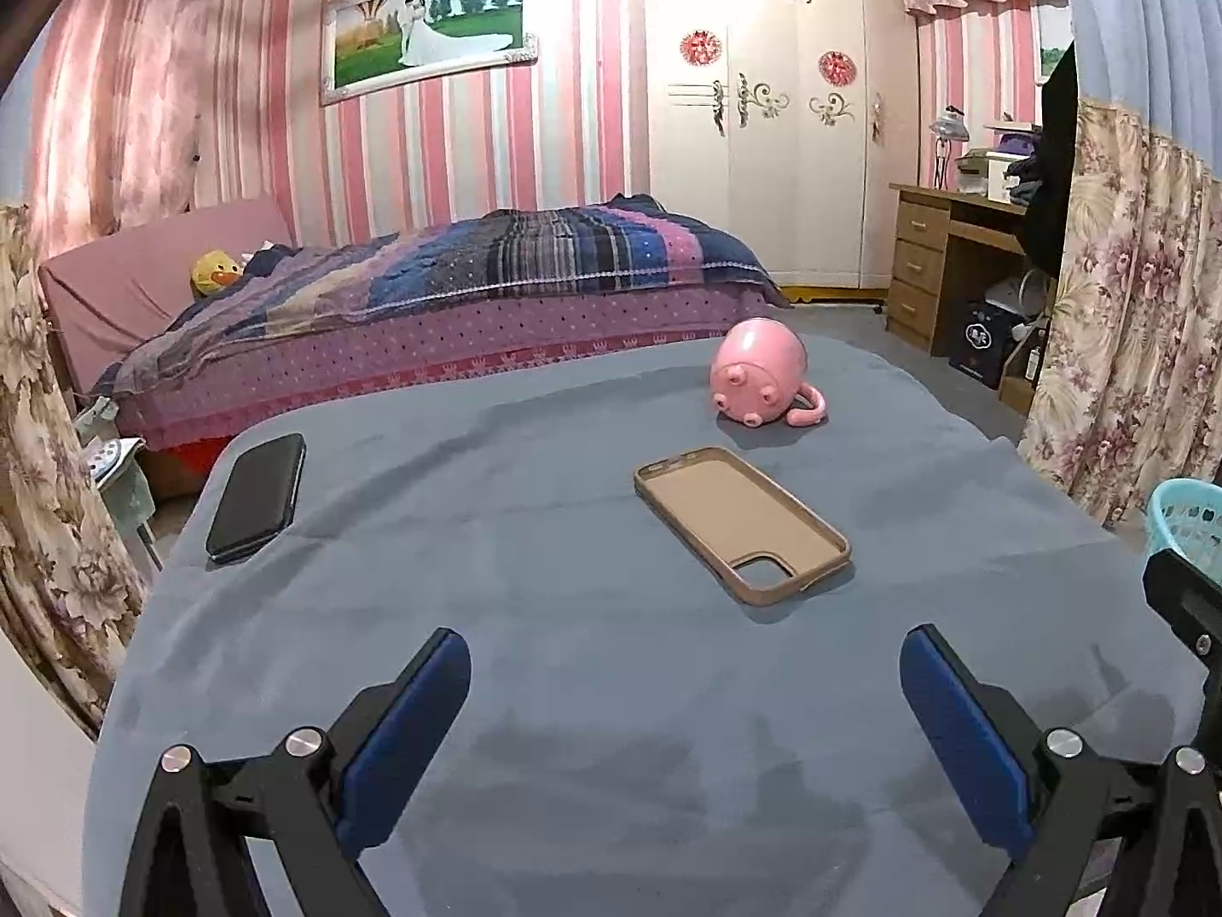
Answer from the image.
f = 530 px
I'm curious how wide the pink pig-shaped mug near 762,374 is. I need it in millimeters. Somewhere near 87 millimeters.
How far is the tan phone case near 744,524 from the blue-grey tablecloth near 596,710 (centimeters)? I'd say 15.1 centimeters.
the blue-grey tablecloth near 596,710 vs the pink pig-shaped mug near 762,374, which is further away The pink pig-shaped mug, it's more distant.
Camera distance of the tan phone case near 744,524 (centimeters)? Estimated at 32.1 centimeters.
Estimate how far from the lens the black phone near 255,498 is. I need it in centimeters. I'd say 32.0 centimeters.
